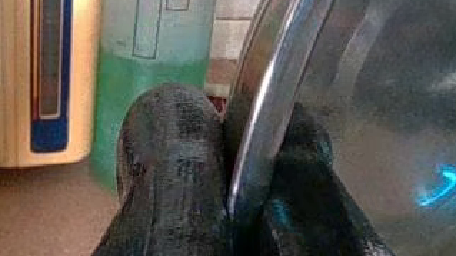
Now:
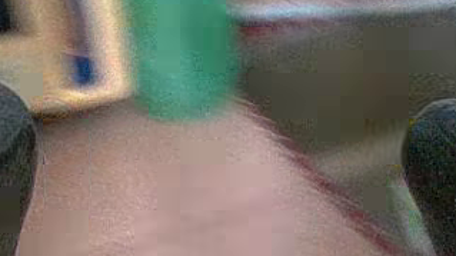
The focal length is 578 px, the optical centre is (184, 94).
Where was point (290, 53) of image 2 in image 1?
hidden
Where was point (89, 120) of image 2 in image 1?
[37, 181]
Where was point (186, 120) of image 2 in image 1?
hidden
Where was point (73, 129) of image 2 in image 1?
[19, 188]
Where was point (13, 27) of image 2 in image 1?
out of view
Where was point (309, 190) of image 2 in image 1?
out of view
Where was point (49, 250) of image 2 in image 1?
out of view
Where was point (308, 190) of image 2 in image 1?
out of view
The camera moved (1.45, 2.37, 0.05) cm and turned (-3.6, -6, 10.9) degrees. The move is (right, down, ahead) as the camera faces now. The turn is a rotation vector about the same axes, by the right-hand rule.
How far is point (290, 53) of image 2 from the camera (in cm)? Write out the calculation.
Match in image 1: hidden, so can't triangulate
Depth by eye ~ 43.2 cm
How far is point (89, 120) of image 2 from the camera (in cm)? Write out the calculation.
Match in image 1: (37, 181)
Lens distortion: small
With the camera's turn undone = (37, 181) rotated by (3.6, 6, -10.9) degrees = (116, 163)
Shift in y = 163 - 120 = 43 px
Pixels from centre = 163 - 94 = 69 px
Depth = (focal length * move down - pixels from centre * move ahead) / shift = (578 * 2.37 - 69 * 0.05) / 43 = (1369.86 - 3.45) / 43 = 1366.41 / 43 = 31.8 cm
